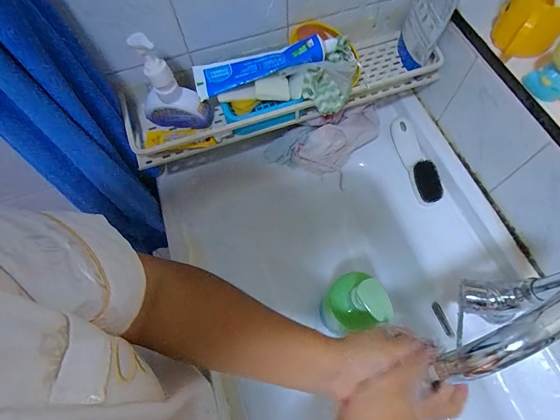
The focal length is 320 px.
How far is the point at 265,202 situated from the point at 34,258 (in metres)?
0.393

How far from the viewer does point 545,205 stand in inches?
16.63

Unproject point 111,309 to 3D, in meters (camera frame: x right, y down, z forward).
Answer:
(-0.128, 0.076, 0.245)

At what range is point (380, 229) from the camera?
1.871ft

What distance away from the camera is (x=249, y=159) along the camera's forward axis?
22.76 inches

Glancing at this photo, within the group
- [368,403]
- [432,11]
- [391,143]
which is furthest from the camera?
[391,143]

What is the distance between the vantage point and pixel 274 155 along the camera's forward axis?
566 mm

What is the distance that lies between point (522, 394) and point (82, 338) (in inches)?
21.66

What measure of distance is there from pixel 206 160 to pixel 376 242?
339 mm

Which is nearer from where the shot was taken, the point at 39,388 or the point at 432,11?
the point at 39,388

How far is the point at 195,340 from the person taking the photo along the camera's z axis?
0.314 metres

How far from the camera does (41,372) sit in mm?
180

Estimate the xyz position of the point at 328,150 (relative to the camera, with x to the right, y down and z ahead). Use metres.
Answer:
(0.081, -0.098, 0.532)

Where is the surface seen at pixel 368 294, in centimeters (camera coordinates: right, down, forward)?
(10.7, 10.3, 39.1)

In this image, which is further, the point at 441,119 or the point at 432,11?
the point at 441,119

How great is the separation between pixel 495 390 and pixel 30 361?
568 millimetres

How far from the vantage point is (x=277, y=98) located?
1.540ft

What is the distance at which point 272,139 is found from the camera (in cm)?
56.9

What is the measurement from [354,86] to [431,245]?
0.926 ft

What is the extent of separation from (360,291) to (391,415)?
0.138 m

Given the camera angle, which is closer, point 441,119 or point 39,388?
point 39,388

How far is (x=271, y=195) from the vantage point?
573mm

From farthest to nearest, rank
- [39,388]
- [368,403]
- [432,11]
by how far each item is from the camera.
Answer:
[432,11], [368,403], [39,388]
